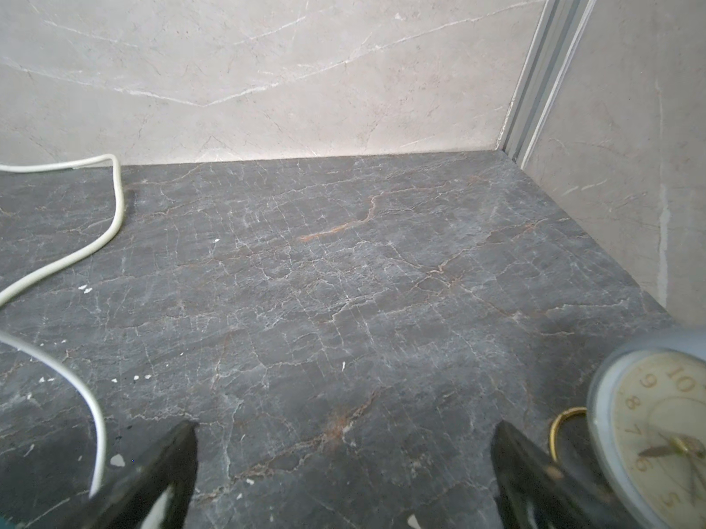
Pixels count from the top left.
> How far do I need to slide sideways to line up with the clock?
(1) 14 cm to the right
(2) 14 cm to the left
(1) 14 cm to the right
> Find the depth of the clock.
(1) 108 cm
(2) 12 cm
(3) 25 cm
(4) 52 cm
(2) 12 cm
